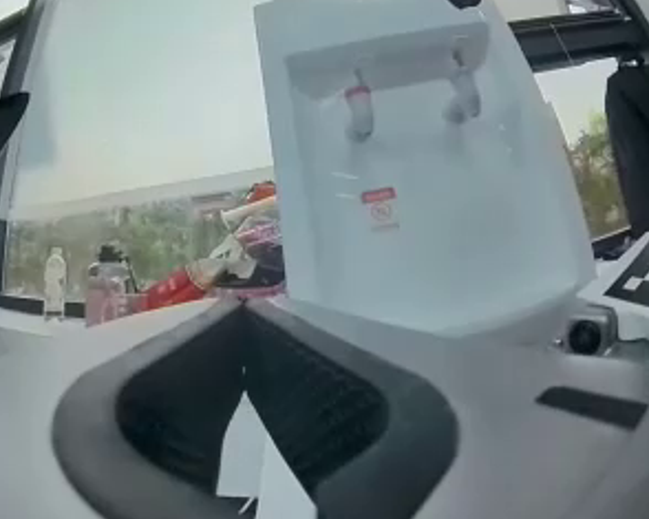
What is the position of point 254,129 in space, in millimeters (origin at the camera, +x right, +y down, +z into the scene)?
(-207, -396, 955)

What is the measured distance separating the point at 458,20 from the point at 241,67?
0.87m

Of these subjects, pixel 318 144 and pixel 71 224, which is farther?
pixel 71 224

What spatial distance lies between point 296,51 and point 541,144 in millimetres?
272

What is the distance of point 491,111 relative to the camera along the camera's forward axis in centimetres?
33.5

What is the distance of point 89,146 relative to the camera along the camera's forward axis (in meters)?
0.98

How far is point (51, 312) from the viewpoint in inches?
31.98

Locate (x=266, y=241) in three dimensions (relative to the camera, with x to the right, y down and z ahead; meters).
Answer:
(-0.122, -0.035, 0.712)

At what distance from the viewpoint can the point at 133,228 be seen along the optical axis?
0.97 m

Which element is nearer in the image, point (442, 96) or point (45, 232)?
point (442, 96)

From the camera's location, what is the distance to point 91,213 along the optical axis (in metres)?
0.98

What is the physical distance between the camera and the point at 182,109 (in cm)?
96.8

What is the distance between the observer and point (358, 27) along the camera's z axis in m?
0.30

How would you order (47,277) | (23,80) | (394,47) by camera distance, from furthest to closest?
(23,80) > (47,277) > (394,47)

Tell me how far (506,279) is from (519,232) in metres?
0.05

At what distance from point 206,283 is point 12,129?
0.64 metres

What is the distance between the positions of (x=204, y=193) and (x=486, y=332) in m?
0.85

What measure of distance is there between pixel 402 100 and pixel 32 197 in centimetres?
139.2

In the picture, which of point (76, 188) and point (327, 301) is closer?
point (327, 301)

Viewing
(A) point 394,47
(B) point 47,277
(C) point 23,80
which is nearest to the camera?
(A) point 394,47

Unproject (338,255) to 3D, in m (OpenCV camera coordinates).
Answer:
(0.014, -0.004, 0.336)

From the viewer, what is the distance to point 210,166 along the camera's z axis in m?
0.96

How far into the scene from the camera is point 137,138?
0.97 metres
